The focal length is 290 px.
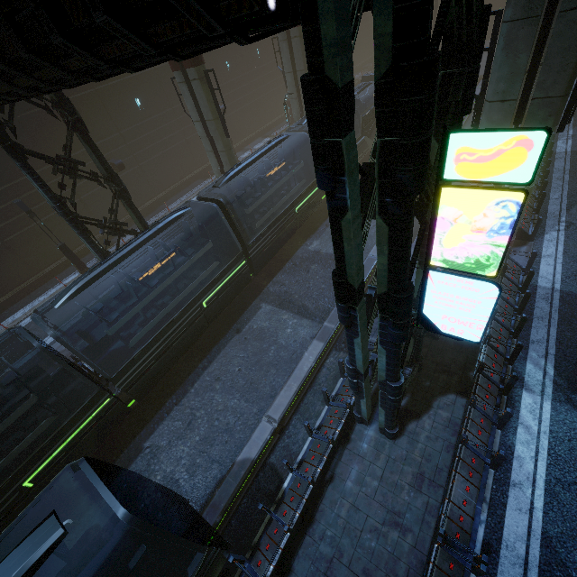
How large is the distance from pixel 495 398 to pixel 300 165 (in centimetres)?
1485

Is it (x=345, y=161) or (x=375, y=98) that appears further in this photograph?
(x=345, y=161)

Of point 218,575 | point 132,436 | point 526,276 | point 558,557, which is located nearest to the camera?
point 558,557

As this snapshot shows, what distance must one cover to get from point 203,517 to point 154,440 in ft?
15.0

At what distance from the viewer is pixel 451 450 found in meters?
8.59

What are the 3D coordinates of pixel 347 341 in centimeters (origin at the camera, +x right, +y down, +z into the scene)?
(133, 119, 651)

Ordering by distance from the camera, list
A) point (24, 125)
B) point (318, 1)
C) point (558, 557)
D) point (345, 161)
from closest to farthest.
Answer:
1. point (318, 1)
2. point (345, 161)
3. point (558, 557)
4. point (24, 125)

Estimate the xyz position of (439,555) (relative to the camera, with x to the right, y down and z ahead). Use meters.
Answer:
(3.47, 6.14, 6.63)

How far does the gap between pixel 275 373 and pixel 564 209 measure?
658 inches

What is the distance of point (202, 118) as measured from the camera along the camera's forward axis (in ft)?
56.6

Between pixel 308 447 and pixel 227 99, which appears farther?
pixel 227 99

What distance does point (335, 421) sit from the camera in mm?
9281

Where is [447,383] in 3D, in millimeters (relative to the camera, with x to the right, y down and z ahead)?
(5490, 3281, 9953)

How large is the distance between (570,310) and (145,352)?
16476 millimetres

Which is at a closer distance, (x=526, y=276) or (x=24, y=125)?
(x=526, y=276)

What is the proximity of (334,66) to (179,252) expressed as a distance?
37.1 feet

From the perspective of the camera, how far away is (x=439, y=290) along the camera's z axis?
4.23 metres

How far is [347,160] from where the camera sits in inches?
140

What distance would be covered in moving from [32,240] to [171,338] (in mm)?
17995

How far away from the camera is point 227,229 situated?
13930 millimetres

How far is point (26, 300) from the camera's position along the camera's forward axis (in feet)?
65.6

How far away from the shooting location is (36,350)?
16.0 meters

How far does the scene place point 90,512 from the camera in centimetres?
1058
